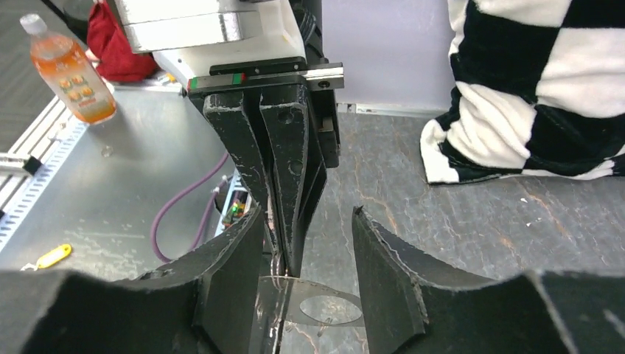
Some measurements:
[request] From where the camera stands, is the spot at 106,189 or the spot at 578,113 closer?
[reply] the spot at 578,113
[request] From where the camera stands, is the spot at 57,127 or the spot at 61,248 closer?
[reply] the spot at 61,248
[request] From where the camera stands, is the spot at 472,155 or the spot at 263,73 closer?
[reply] the spot at 263,73
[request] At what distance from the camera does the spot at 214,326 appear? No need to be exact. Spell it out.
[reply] seven centimetres
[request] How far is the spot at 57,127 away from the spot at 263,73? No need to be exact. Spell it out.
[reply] seventy-one centimetres
